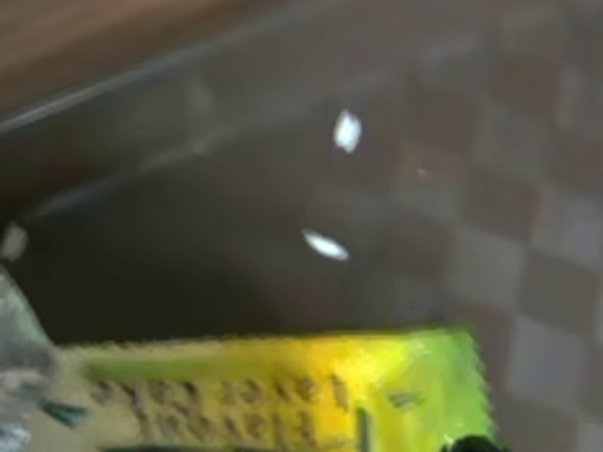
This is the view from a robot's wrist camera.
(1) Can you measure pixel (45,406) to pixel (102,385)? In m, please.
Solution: 0.009 m.
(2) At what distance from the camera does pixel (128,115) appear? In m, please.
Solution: 0.147 m.
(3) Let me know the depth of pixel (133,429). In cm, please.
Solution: 12.4 cm.
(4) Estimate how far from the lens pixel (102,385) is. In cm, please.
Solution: 12.2 cm.
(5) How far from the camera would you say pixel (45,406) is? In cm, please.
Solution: 11.5 cm.
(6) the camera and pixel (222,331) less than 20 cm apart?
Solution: Yes.
